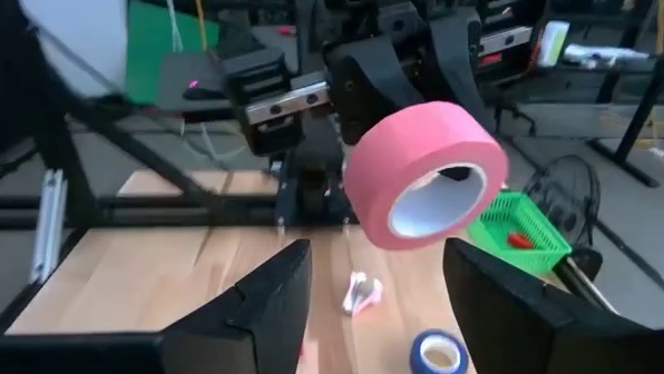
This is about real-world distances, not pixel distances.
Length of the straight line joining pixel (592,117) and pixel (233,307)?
~182.6 inches
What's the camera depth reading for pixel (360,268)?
~20.9 inches
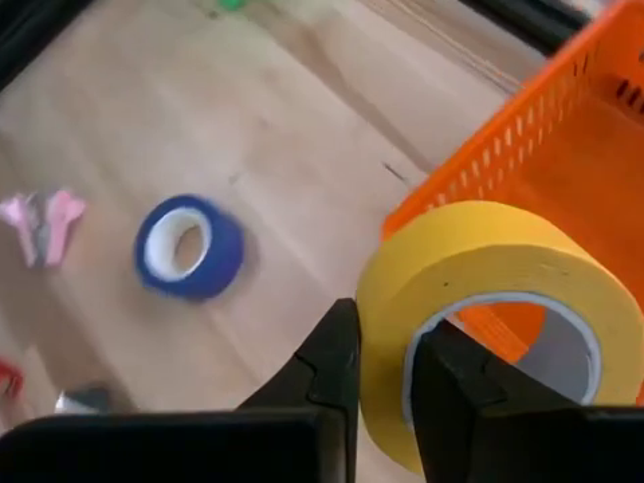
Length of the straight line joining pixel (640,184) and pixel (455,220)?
~6.8 inches
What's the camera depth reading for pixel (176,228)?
~10.9 inches
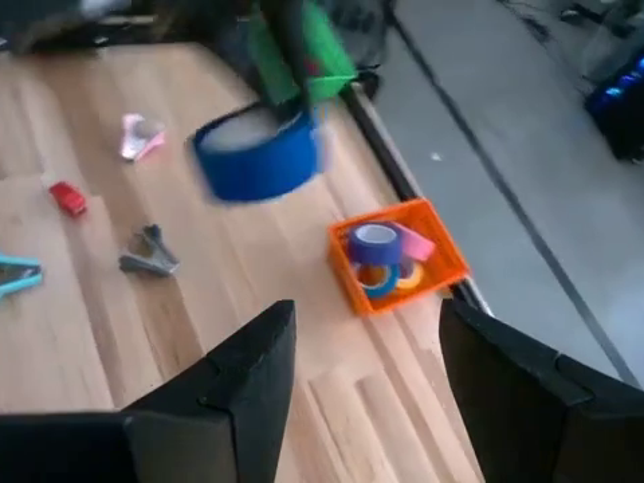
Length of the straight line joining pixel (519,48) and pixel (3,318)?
~118.0 inches
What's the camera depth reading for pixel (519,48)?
~104.4 inches
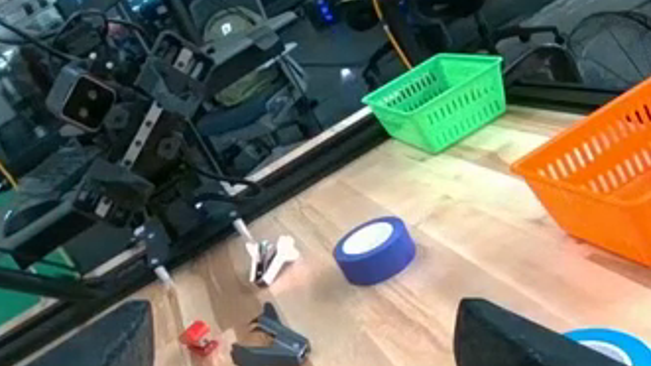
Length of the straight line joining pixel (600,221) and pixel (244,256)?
~14.9 inches
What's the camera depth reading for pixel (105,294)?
~28.7 inches
